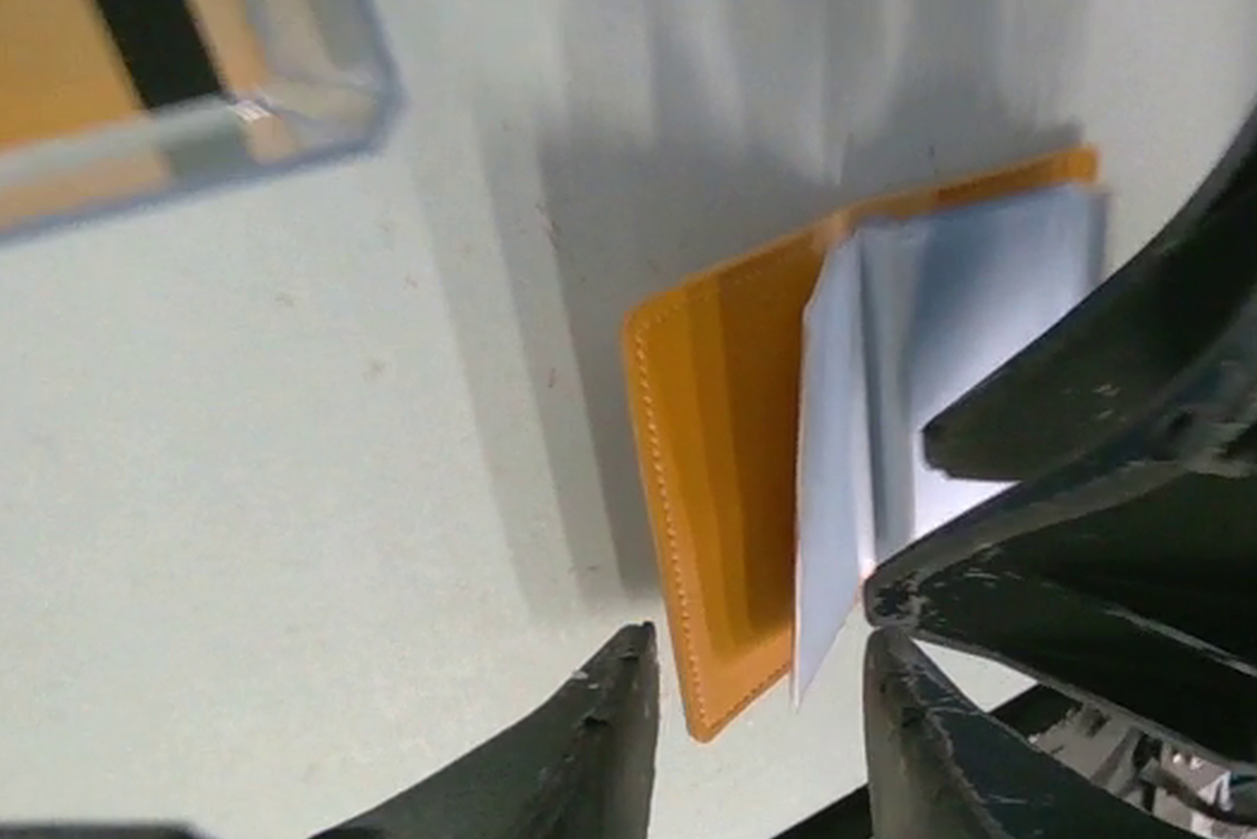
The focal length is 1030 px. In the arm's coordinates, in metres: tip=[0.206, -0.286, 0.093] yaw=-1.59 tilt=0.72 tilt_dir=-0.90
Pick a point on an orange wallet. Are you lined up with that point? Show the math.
Orange wallet: pixel (715, 335)
Where the gripper would land, going straight down: (526, 467)
Error right in the picture ≈ 0.033 m
Error up in the picture ≈ 0.028 m
Picture right, in the arm's axes = (cos(yaw), sin(yaw)) = (cos(-1.59), sin(-1.59)) = (-0.019, -1.000)
Picture up, in the arm's axes = (-sin(yaw), cos(yaw)) = (1.000, -0.019)
Move = error right × picture right + error up × picture up = 0.033 × (-0.019, -1.000) + 0.028 × (1.000, -0.019) = (0.027, -0.034) m
New position = tip + move = (0.206, -0.286) + (0.027, -0.034) = (0.233, -0.320) m
Distance to move = √(0.027² + (-0.034)²) = 0.043 m
Lined up (within 0.02 m)? 0.043 ≥ 0.02, so no
